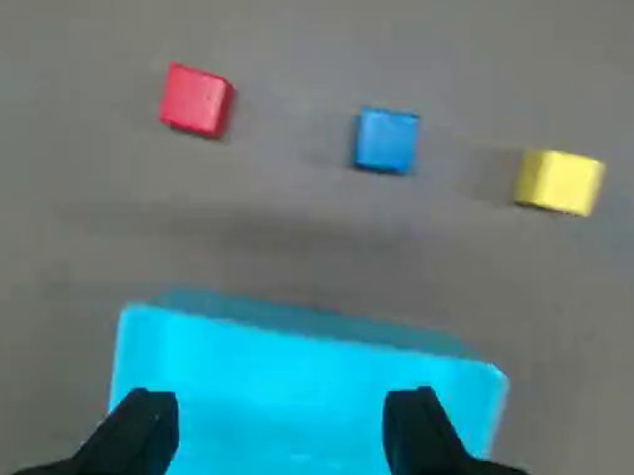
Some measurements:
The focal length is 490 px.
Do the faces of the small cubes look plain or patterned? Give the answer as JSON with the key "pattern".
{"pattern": "plain"}
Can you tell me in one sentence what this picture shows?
A red, a blue and a yellow block lie on a grey surface, with a bright blue container and two black gripper fingers at the bottom of the view.
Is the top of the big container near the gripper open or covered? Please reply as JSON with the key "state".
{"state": "open"}
Would you say the box at pixel (312, 379) or the red block at pixel (197, 99) is farther from the camera?
the box
What's the camera depth reading for the spot at (432, 97)?
approximately 46.4 centimeters
Depth to the spot at (357, 426), please.
approximately 51.1 centimeters
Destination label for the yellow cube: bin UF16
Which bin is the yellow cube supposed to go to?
The yellow cube should go to bin UF16.
